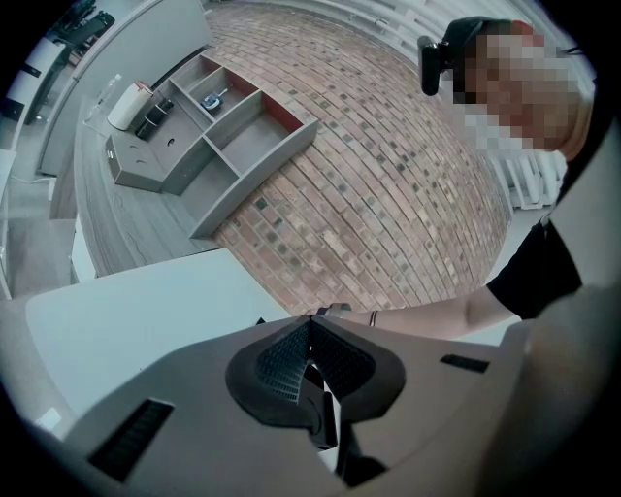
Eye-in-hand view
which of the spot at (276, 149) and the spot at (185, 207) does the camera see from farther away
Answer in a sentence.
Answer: Checking the spot at (276, 149) against the spot at (185, 207), the farther from the camera turns out to be the spot at (185, 207).
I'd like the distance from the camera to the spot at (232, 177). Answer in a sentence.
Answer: From the look of it, the spot at (232, 177) is 0.531 meters from the camera.
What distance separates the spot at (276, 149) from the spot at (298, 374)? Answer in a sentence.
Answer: The straight-line distance between the spot at (276, 149) and the spot at (298, 374) is 0.520 meters.
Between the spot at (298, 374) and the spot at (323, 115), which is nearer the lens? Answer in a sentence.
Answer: Of the two, the spot at (323, 115) and the spot at (298, 374), the one nearest the camera is the spot at (298, 374).
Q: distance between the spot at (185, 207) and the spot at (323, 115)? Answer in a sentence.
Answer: Going straight from the spot at (185, 207) to the spot at (323, 115) covers 0.729 meters.
